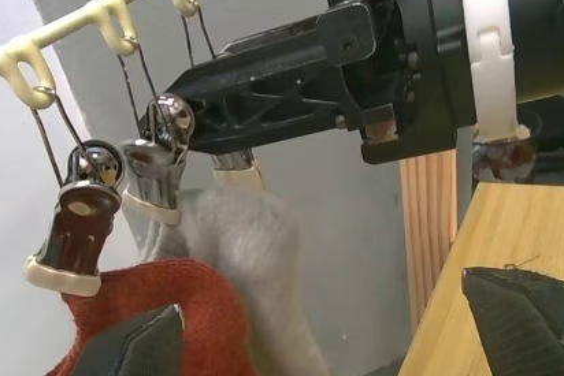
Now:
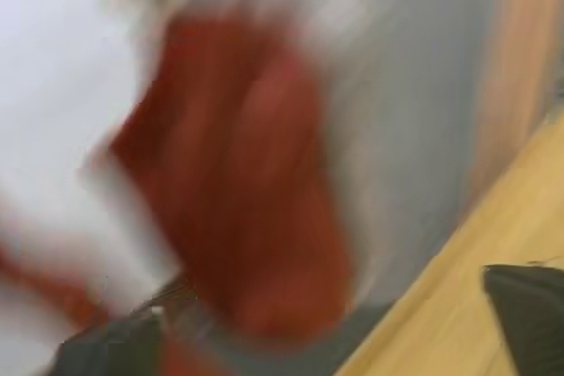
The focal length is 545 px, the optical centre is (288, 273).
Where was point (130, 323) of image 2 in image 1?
on the gripper
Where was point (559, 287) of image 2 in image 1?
on the gripper
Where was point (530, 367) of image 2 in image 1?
on the gripper
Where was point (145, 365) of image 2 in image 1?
on the gripper
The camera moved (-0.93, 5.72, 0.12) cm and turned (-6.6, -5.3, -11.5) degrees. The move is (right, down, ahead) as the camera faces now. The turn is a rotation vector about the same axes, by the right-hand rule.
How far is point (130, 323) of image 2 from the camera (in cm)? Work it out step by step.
Same point in image 1: it moves with the camera, so can't triangulate
Estimated depth ≈ 9.3 cm
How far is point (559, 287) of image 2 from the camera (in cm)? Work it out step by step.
Same point in image 1: it moves with the camera, so can't triangulate
Estimated depth ≈ 8.7 cm
